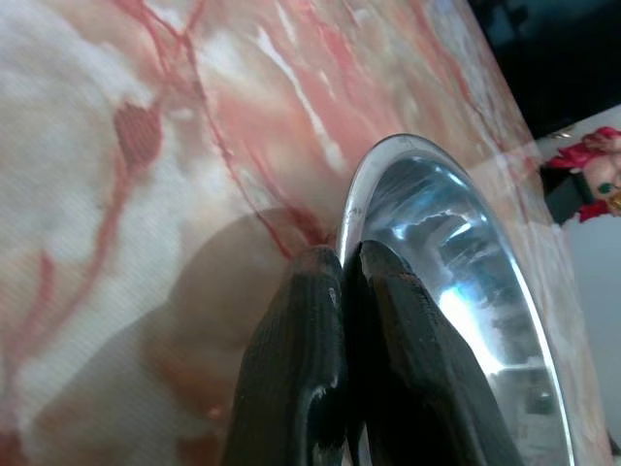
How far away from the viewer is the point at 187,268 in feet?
0.365

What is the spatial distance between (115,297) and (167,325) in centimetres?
1.4

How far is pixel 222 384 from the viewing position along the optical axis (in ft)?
0.348

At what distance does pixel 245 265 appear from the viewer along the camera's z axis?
0.417 feet

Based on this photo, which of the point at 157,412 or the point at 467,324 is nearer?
the point at 157,412

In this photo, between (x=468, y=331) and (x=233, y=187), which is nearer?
(x=233, y=187)

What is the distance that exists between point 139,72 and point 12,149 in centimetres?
4.9

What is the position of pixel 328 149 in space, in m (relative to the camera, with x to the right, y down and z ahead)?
(0.007, -0.041, 0.188)

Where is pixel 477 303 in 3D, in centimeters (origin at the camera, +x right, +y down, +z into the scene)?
(8.2, 3.5, 19.8)

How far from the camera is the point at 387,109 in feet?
0.864

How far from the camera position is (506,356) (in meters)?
0.198

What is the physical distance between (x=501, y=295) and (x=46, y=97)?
20.0 centimetres

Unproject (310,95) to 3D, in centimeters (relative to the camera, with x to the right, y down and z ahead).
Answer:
(-0.2, -6.8, 19.4)

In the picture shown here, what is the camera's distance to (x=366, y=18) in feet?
0.948

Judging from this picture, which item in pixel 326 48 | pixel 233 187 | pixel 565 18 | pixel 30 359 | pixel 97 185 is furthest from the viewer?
pixel 565 18

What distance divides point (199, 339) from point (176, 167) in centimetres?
5.3

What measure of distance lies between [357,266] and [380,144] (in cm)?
6.2

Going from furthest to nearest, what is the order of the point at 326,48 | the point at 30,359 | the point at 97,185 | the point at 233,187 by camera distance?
the point at 326,48 → the point at 233,187 → the point at 97,185 → the point at 30,359

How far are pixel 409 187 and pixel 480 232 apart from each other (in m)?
0.051

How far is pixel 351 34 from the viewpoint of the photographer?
26.0 cm

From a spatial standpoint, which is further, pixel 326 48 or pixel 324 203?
pixel 326 48

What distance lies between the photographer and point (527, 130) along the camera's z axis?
0.821 metres

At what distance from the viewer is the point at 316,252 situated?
0.321ft
